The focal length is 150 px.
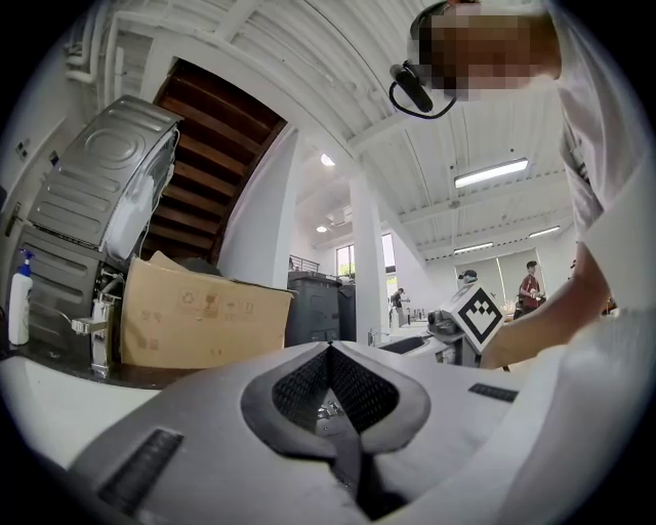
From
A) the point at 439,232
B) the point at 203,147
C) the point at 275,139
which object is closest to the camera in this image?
the point at 203,147

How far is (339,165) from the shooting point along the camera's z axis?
168.0cm

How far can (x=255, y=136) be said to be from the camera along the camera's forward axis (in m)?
1.286

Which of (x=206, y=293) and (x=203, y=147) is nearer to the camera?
(x=206, y=293)

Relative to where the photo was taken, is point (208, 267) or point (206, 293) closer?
point (206, 293)

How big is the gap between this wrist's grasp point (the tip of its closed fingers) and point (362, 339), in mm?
1423

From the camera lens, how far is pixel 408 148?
1.584 meters

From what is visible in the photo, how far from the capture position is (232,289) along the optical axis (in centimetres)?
41.5

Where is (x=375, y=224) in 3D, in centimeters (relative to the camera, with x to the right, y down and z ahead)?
(50.1, -40.4, 157.8)

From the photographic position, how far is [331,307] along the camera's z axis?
50.10 inches

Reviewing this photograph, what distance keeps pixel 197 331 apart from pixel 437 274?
21.766 ft

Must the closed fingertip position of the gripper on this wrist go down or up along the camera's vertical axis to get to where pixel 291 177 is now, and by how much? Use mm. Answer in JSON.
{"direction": "up", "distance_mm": 674}

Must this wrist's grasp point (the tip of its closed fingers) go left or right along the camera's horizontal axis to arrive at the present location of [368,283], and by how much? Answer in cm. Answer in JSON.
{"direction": "right", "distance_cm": 36.5}

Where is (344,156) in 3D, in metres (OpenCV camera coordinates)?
(0.186, -1.198, 1.547)

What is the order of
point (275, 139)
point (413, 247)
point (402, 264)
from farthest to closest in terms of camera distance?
point (402, 264)
point (413, 247)
point (275, 139)

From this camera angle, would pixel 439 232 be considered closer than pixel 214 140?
No

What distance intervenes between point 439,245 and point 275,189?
4.698m

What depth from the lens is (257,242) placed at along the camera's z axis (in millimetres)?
1067

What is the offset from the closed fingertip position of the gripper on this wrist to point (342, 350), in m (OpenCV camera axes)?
(0.002, 0.006, -0.014)

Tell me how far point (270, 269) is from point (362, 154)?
6.199ft

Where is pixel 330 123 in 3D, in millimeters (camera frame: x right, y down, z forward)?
(21, -1409, 1260)

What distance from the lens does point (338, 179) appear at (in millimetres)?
3542

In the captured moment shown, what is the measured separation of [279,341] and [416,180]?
2.767 meters

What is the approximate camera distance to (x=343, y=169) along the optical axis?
1.738 meters

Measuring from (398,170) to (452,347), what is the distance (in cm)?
250.8

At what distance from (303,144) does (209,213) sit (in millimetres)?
1414

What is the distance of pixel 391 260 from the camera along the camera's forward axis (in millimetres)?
6409
